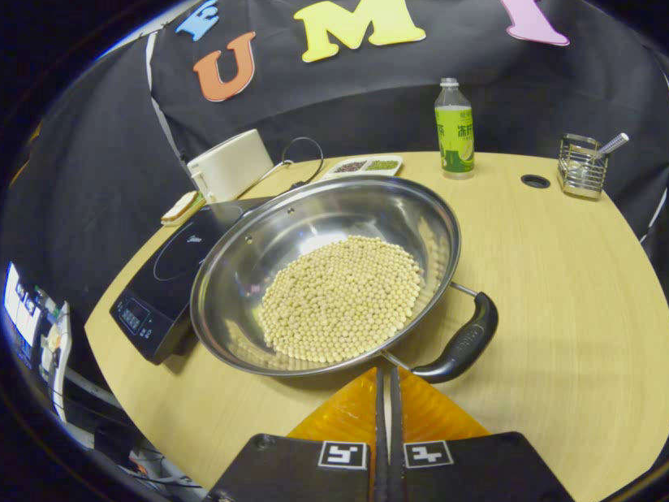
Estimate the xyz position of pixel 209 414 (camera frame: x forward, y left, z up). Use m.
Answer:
(0.200, 0.144, -0.186)

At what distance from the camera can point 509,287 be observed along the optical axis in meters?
0.21

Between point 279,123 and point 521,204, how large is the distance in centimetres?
73.1

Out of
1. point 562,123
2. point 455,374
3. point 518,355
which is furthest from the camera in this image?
point 562,123

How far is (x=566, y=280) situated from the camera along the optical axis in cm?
18.9

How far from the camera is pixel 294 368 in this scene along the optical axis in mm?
196

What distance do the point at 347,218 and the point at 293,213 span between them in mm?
72

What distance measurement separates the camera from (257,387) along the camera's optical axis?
0.22 meters

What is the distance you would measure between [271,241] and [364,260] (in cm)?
12.6

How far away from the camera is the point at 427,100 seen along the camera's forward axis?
537 millimetres

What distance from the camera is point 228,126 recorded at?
0.79m

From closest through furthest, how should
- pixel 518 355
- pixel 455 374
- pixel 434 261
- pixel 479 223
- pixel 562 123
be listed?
pixel 455 374, pixel 518 355, pixel 434 261, pixel 479 223, pixel 562 123

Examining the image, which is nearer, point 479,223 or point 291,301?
point 291,301

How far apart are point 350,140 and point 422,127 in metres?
0.21

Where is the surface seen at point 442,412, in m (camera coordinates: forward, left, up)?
(0.082, -0.042, -0.076)

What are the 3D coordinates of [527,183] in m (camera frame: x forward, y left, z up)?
(0.341, -0.319, 0.141)

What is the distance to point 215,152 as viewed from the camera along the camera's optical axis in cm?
53.8

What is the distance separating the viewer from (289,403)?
195 mm

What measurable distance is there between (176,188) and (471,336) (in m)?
1.24

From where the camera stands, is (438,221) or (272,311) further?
(272,311)

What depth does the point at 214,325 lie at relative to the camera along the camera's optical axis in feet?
0.75

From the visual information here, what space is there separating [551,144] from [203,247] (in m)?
0.84

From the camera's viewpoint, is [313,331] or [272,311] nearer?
[313,331]
